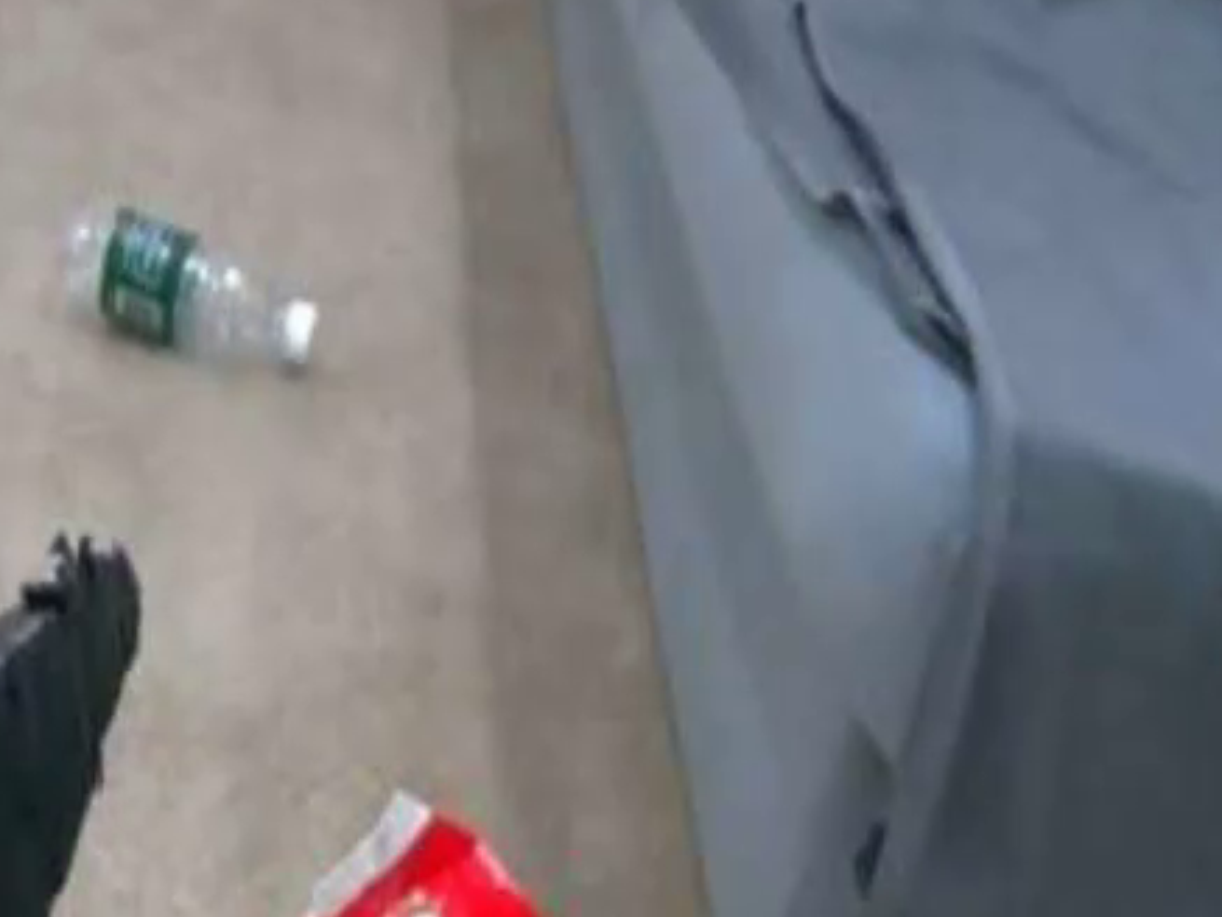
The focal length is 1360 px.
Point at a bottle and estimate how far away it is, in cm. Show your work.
Position in the image: (138, 272)
Opposite edges: (68, 246), (312, 343)
Size in pixels = √((312 − 68)² + (343 − 246)²) = 263 px
Real size ≈ 17.7 cm
Distance from the camera = focal length × real size ÷ size in pixels = 1360 × 17.7 ÷ 263 = 91.5 cm
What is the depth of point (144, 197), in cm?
110.4
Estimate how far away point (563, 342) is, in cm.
112.1
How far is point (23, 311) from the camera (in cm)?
95.5
